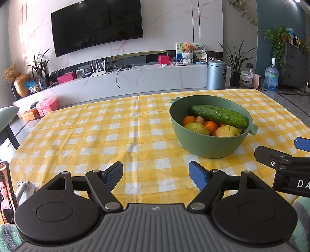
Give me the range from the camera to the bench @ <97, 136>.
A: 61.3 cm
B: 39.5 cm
B

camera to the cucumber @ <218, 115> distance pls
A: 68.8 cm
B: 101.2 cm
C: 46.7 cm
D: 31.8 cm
D

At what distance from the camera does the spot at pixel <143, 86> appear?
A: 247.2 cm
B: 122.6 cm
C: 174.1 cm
C

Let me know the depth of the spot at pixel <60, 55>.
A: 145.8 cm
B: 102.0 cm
A

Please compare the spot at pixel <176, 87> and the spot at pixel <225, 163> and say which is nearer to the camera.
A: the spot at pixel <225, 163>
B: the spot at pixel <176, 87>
A

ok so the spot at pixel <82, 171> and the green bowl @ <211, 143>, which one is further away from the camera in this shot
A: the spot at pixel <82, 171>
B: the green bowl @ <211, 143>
A

